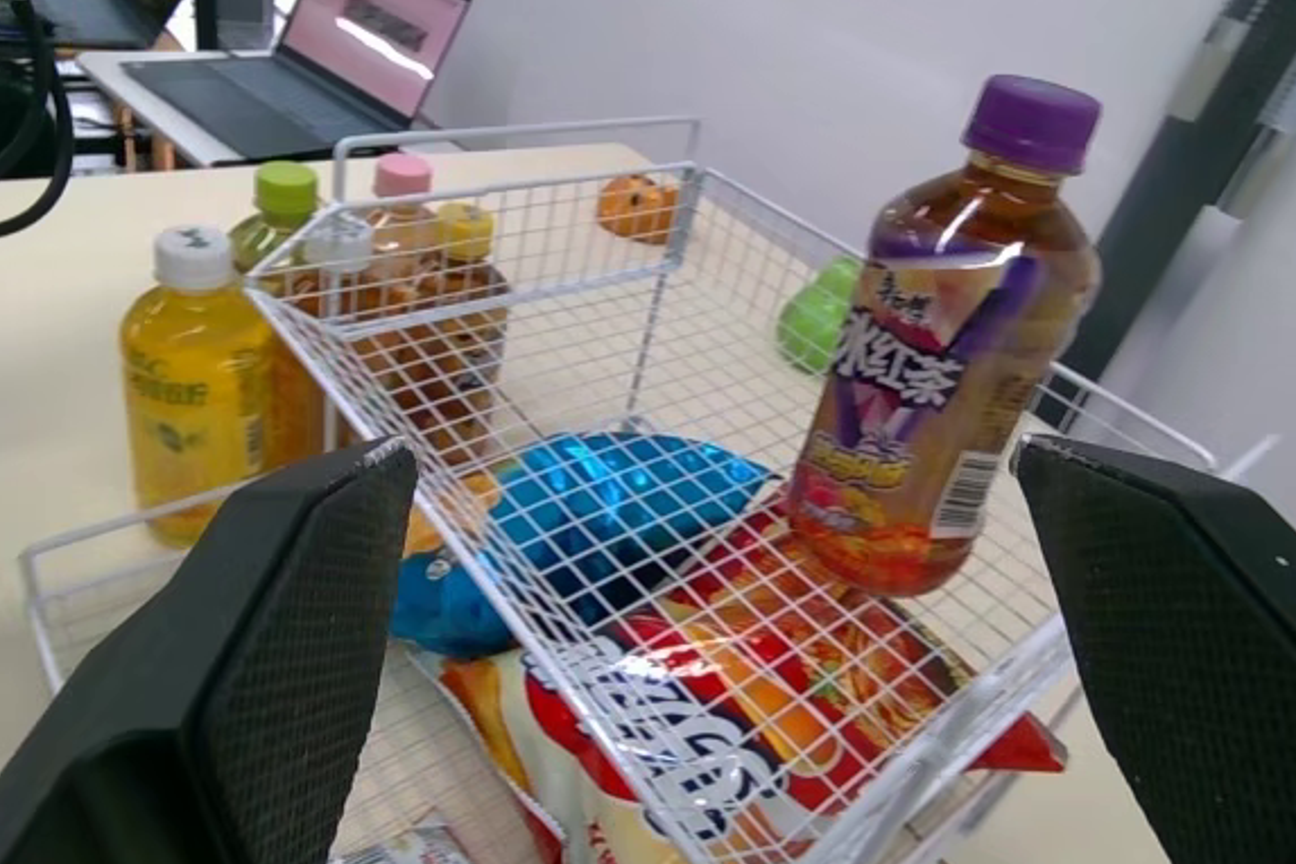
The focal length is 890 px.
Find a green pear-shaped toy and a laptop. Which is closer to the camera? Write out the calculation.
Green pear-shaped toy: pixel (810, 326), depth ≈ 67.3 cm
Laptop: pixel (363, 48), depth ≈ 122.8 cm
Depths: 67.3 < 122.8
Closer: green pear-shaped toy
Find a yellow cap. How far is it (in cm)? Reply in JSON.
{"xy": [467, 229], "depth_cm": 42.7}
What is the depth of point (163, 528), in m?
0.405
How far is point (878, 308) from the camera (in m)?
0.235
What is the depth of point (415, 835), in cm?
29.2
